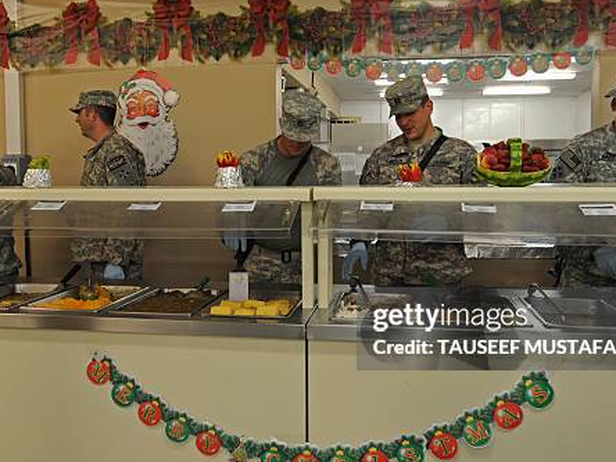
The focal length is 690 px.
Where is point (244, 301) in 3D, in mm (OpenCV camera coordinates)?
(-218, 244, 2382)

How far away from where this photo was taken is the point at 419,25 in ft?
11.9

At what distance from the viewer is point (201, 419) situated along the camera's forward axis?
86.7 inches

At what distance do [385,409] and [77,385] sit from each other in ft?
3.33

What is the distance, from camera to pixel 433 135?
10.3ft

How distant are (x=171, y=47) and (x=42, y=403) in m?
2.26

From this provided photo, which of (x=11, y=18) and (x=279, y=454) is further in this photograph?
(x=11, y=18)

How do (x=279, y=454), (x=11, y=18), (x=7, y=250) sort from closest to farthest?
(x=279, y=454) → (x=7, y=250) → (x=11, y=18)

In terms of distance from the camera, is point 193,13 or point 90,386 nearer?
point 90,386

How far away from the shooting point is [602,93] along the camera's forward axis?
3.57 meters

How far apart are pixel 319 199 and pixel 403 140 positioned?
1.03 m

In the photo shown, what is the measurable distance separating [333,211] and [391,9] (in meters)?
1.75

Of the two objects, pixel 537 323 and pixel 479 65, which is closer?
pixel 537 323

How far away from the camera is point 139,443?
224cm

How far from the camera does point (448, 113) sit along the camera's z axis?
3.85 metres

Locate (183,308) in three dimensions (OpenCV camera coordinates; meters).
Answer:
(-0.43, 0.27, 2.38)

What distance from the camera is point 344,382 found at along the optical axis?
2118mm

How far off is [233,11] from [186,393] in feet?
7.67

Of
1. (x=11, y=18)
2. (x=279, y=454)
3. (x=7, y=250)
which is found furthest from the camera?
(x=11, y=18)

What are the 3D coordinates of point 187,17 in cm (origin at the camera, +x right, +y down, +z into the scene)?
(-67, -119, 384)

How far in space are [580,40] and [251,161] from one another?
174 cm

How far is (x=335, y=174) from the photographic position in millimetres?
3125

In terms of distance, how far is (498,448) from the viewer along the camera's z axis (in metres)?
2.05
